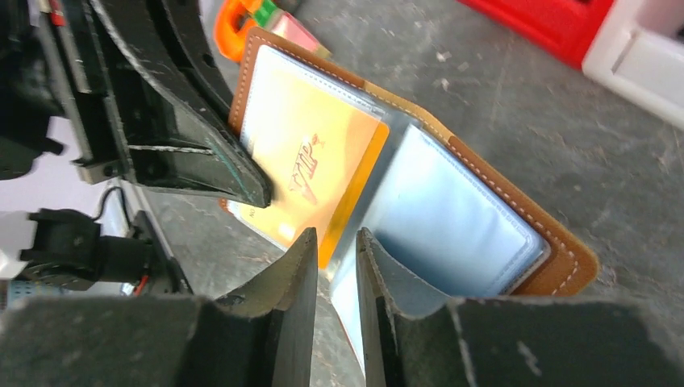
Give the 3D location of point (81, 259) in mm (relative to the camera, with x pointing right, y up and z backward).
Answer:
(-307, -76, -409)

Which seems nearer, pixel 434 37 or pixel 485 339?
pixel 485 339

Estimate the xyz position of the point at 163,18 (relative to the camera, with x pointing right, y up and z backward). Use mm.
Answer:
(-86, 86, -168)

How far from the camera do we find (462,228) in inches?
4.85

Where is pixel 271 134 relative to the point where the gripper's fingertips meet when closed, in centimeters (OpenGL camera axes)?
(-2.8, 4.3, -0.3)

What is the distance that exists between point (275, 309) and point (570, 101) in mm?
224

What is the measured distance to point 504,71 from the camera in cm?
24.2

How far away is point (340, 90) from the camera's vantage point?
5.13 inches

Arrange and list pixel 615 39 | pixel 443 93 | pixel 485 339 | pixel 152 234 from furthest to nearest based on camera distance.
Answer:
1. pixel 152 234
2. pixel 443 93
3. pixel 615 39
4. pixel 485 339

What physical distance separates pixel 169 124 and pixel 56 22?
0.196 feet

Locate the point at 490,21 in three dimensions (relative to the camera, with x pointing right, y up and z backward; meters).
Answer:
(0.112, 0.129, -0.258)

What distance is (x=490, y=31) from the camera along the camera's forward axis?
0.838 feet

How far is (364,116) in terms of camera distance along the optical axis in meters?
0.129

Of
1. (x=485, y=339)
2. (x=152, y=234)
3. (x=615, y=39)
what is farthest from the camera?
(x=152, y=234)

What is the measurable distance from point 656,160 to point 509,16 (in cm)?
11.5

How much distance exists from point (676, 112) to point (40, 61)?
12.29 inches

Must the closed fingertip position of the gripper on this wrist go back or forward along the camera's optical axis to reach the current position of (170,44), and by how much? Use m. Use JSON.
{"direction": "forward", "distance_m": 0.020}

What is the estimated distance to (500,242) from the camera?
0.117m

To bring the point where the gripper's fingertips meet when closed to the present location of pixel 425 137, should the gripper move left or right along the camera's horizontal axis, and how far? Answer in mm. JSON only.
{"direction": "right", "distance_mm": 31}

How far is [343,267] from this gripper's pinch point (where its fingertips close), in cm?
2.0

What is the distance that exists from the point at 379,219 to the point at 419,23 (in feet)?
0.751

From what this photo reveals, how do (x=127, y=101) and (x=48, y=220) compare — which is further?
(x=48, y=220)

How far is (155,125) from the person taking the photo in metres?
0.178

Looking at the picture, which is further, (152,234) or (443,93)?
(152,234)

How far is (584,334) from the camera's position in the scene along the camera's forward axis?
1.26 inches

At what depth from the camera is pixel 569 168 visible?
0.666ft
